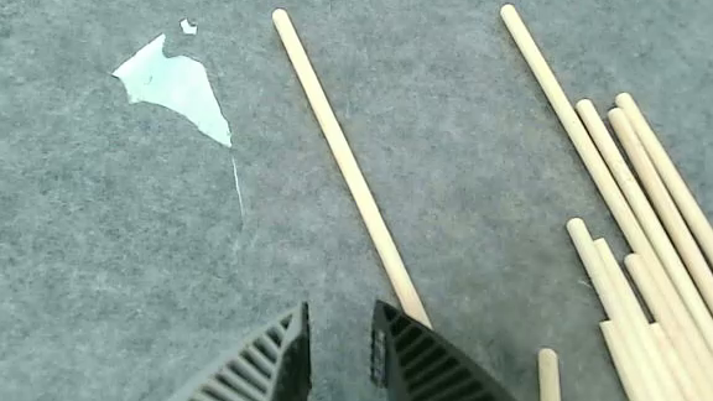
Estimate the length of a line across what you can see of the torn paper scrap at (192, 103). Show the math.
Physical size ≈ 4.3 cm
Edges: (132, 56), (231, 134)
Size in the image = √((231 − 132)² + (134 − 56)²) = 126 px
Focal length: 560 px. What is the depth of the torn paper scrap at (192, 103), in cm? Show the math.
Distance from the camera = focal length × physical size / size in the image = 560 × 4.3 / 126 = 19.1 cm
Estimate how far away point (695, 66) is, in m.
0.228
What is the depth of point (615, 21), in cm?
23.0
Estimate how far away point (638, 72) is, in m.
0.222
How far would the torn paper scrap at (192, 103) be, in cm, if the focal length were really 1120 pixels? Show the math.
Distance from the camera = focal length × physical size / size in the image = 1120 × 4.3 / 126 = 38.2 cm
